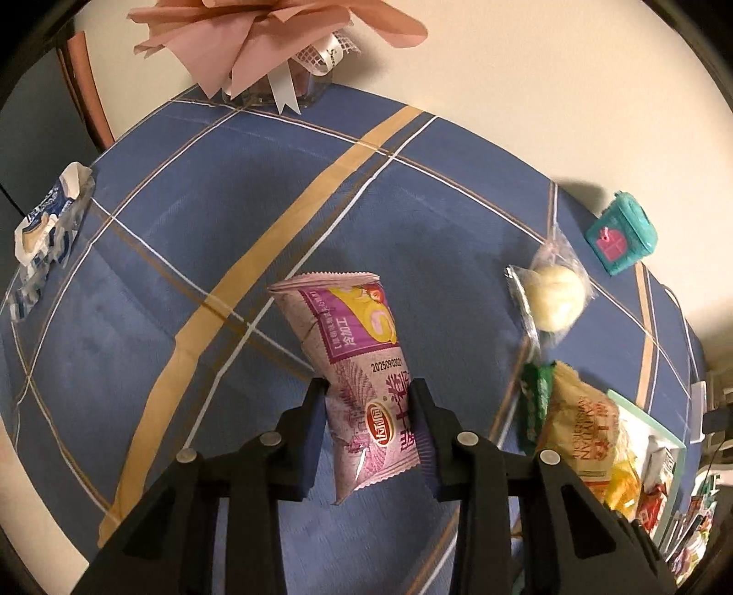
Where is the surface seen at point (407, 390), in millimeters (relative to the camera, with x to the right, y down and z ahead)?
(18, 31, 113)

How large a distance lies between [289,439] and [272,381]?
10.5 centimetres

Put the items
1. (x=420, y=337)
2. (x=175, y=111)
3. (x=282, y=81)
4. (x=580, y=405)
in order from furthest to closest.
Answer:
(x=175, y=111)
(x=282, y=81)
(x=420, y=337)
(x=580, y=405)

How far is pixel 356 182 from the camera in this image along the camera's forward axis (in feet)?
0.807

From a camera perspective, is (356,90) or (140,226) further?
(356,90)

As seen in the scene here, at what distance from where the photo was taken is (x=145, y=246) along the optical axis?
0.646 ft

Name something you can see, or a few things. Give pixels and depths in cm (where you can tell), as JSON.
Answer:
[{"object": "crumpled blue-and-white wrapper", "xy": [46, 224]}, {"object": "blue checked tablecloth", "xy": [183, 229], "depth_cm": 20.8}, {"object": "purple snack pack", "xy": [348, 330], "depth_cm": 11.3}]

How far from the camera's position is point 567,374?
0.383 ft

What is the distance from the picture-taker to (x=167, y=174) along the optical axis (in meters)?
0.232

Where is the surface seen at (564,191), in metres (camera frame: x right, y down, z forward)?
(0.294, -0.183, 0.310)

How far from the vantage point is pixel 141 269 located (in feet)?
0.619

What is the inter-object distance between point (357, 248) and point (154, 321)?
175 millimetres

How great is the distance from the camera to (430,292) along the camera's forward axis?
0.214m

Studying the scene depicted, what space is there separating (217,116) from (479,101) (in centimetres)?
36.3

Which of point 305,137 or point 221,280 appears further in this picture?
point 305,137

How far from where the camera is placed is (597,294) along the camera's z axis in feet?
0.797

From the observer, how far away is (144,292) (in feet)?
0.597

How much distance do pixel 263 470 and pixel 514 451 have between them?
19.4 centimetres
